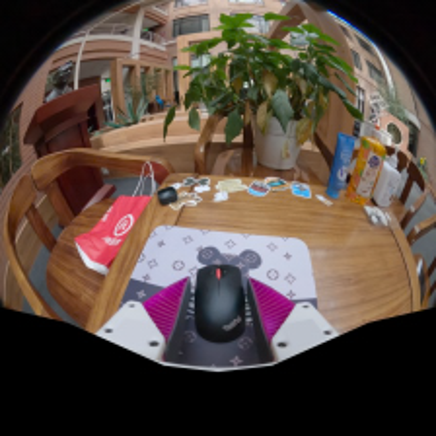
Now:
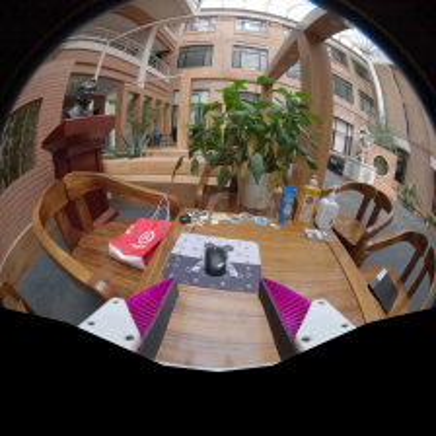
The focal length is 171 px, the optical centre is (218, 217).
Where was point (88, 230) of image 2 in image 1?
[67, 221]
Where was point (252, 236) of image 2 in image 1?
[292, 225]
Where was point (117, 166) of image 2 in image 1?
[113, 137]
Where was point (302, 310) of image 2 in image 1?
on the gripper
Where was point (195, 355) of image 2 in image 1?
out of view
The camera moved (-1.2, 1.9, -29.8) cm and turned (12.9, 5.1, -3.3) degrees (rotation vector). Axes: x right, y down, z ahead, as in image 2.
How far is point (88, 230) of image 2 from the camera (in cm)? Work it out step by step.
In image 1: (67, 221)
Lens distortion: too large to triangulate
Estimated depth ≈ 77.5 cm
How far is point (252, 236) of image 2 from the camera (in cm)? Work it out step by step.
In image 1: (292, 225)
Lens distortion: too large to triangulate
Estimated depth ≈ 58.4 cm
